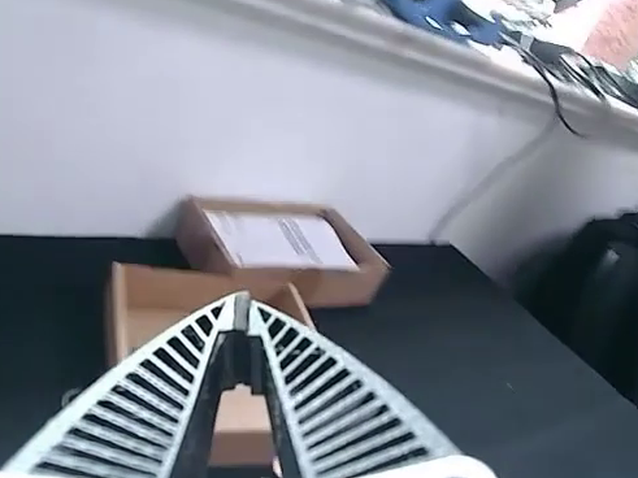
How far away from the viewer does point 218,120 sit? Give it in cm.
The depth is 54.8 centimeters.
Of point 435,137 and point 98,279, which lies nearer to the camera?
That would be point 98,279.
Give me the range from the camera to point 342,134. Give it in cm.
About 64.1 centimeters from the camera.
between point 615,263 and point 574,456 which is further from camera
My answer is point 615,263.
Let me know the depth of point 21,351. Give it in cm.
That's 38.2 centimeters.
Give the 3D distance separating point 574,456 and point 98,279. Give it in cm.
About 47.2 centimeters apart.
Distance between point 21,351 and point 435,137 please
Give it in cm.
Roughly 51.5 centimeters.
